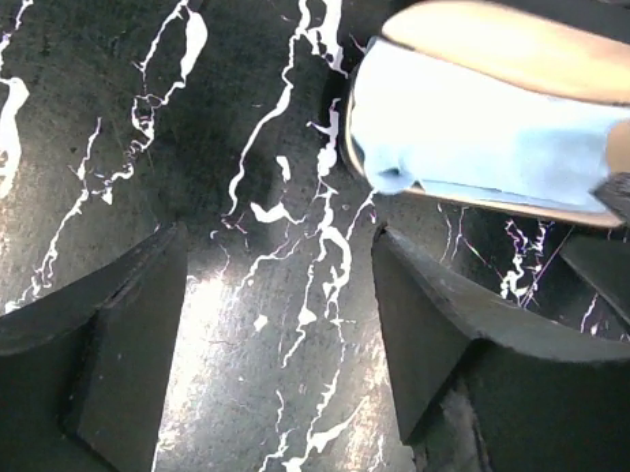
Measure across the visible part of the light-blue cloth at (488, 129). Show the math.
Actual span ~ 5.1 cm
Endpoints: (470, 197), (501, 82)
Apparent span = sqrt((501 - 470)**2 + (197 - 82)**2) = 119 px
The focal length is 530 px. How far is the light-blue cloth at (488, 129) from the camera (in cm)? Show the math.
Distance = focal length * actual span / apparent span = 530 * 5.1 / 119 = 22.7 cm
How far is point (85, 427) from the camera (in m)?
0.08
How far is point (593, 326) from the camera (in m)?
0.28
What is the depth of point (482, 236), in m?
0.26
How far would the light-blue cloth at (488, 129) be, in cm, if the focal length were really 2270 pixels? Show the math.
Distance = focal length * actual span / apparent span = 2270 * 5.1 / 119 = 97.3 cm
